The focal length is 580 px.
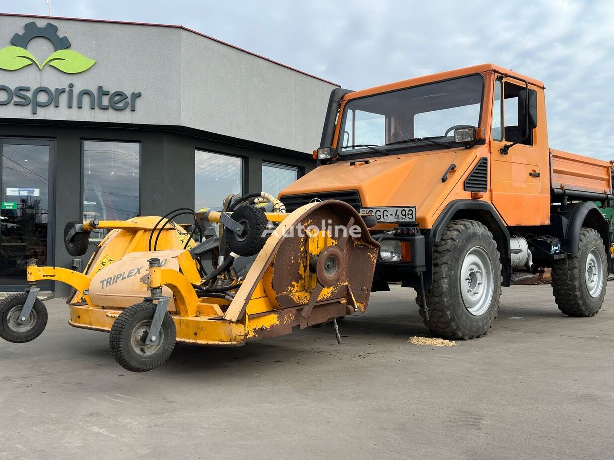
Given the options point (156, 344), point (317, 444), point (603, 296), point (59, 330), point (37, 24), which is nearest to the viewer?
point (317, 444)

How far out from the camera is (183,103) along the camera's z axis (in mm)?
11105

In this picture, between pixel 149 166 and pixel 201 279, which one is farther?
pixel 149 166

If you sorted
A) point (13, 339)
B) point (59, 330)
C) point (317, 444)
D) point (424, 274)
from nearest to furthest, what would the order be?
1. point (317, 444)
2. point (13, 339)
3. point (424, 274)
4. point (59, 330)

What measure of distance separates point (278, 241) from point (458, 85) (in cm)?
336

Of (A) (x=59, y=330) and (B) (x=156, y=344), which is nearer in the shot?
(B) (x=156, y=344)

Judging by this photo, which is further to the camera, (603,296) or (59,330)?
(603,296)

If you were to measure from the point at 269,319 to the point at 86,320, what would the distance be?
69.1 inches

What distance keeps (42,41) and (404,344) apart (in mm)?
8834

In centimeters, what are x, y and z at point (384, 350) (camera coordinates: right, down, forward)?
(74, 115, 550)

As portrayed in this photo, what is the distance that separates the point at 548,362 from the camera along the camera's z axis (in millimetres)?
4978

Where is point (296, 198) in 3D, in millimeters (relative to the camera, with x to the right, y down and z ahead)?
(-117, -334, 6204)

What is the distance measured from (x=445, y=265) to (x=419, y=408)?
85.2 inches

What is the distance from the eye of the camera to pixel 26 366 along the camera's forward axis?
4.95 meters

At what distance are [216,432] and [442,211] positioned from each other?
3.26 m

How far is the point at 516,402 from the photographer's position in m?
3.77

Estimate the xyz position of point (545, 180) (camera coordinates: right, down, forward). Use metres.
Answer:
(2.96, -0.61, 7.14)

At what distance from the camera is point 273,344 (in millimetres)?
5945

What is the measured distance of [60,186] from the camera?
1082cm

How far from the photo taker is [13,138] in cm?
1083

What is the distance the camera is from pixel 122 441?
10.1ft

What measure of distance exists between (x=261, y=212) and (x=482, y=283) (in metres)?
2.88

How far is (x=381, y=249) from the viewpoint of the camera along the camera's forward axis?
18.4ft
